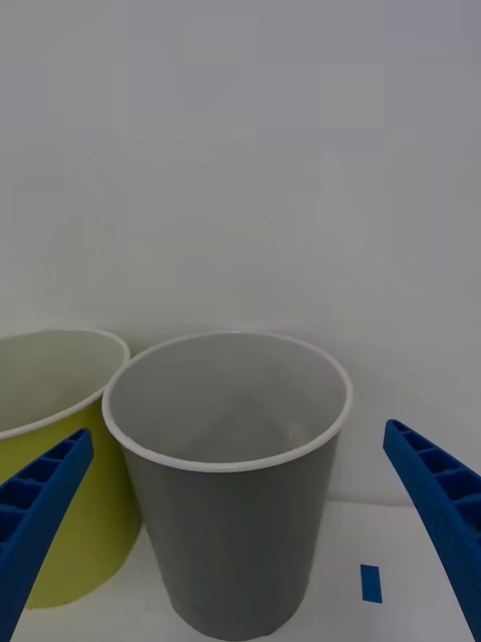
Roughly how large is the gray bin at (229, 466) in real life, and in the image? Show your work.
Actual size ≈ 27.7 cm
Edges: (176, 611), (243, 333)
Size in the image = √((243 - 176)² + (611 - 333)²) = 286 px
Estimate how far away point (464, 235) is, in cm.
34.7
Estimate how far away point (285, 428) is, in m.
0.426
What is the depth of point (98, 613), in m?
0.382
